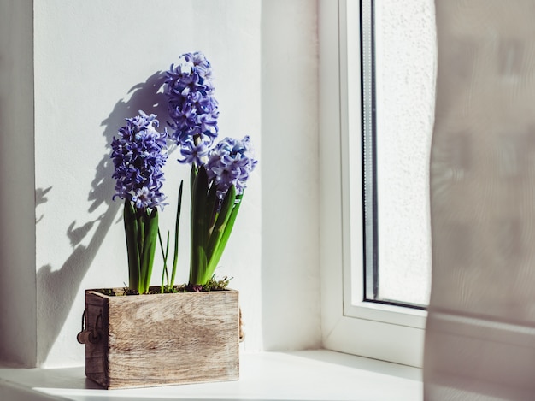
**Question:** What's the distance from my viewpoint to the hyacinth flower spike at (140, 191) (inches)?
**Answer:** 57.0 in

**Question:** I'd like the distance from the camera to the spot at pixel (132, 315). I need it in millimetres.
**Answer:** 1410 mm

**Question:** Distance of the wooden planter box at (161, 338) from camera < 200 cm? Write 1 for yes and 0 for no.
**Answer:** 1

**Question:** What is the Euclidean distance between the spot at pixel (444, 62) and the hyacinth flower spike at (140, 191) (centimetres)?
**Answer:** 53.0 cm

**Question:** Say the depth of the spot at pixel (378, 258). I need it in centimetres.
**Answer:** 166.9 cm

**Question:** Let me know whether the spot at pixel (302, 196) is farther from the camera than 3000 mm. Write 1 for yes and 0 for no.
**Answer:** 0

